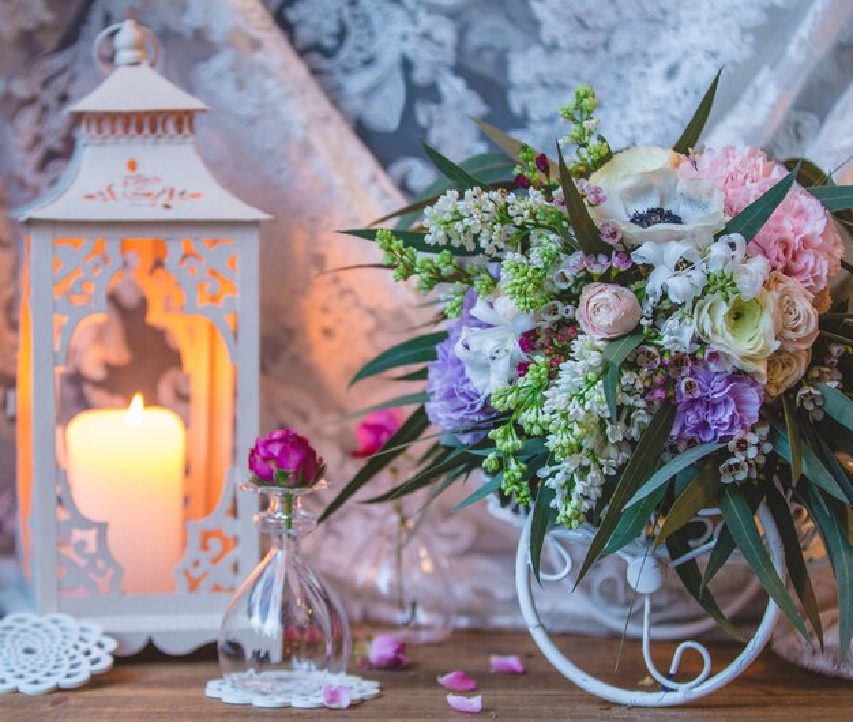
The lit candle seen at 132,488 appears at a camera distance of 101.9 centimeters.
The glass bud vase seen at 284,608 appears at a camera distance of 92.5 centimeters.
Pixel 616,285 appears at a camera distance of 84.9 centimeters.
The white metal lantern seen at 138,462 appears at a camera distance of 101.9 centimeters.
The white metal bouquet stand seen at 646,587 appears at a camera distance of 90.6 centimeters.
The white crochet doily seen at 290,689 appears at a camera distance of 92.4 centimeters.
